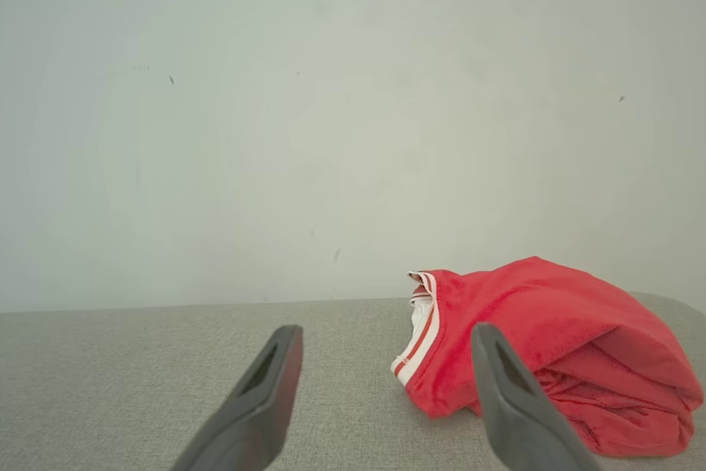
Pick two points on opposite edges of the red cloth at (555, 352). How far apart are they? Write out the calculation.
Actual size: about 18.8 cm
Opposite edges: (414, 322), (699, 384)
Apparent size = sqrt((699 - 414)^2 + (384 - 322)^2) = 292 px
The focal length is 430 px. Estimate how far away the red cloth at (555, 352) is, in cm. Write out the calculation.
Distance = focal length * actual size / apparent size = 430 * 18.8 / 292 = 27.7 cm
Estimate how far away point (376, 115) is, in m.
0.53
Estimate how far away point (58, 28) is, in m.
0.49
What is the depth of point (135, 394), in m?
0.32
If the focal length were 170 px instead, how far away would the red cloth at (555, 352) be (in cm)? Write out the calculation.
Distance = focal length * actual size / apparent size = 170 * 18.8 / 292 = 10.9 cm
